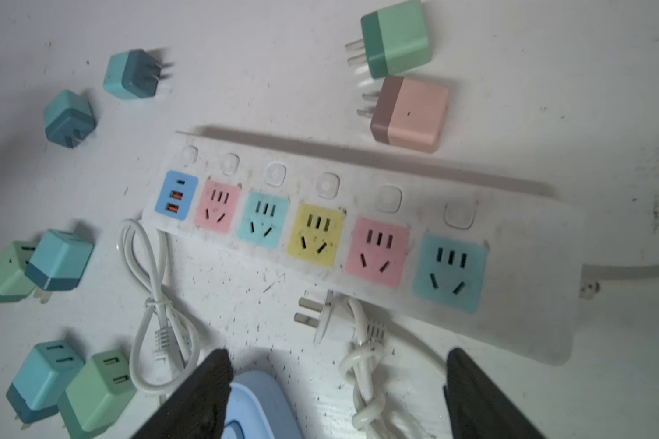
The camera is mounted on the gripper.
how far in front of the tool tip is the green adapter at (396, 36), along the approach
Report lengths in metres. Number only.
0.17

which way to nudge the arm for the green adapter at (396, 36), left or right
right

How far is the pink adapter at (411, 114) from the end of the gripper fingers, in metres? Number only.
0.15

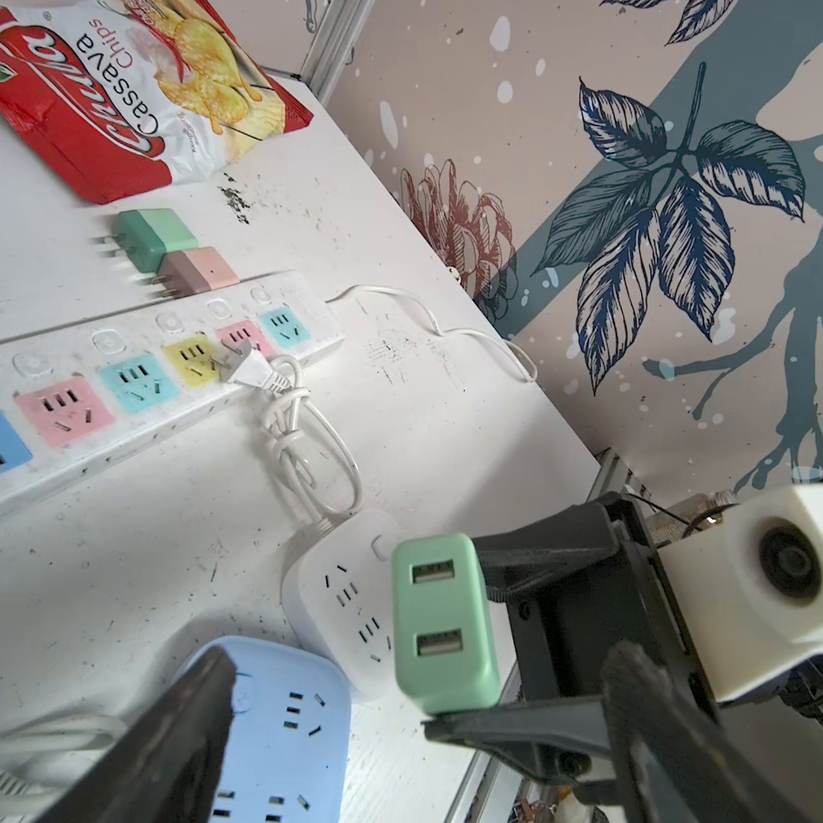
how far in front of the tool tip is the small white socket block at (346, 599), along the approach
Report lengths in metres. Number only.
0.15

which way to nudge the arm for the small white socket block at (346, 599), left or right
left

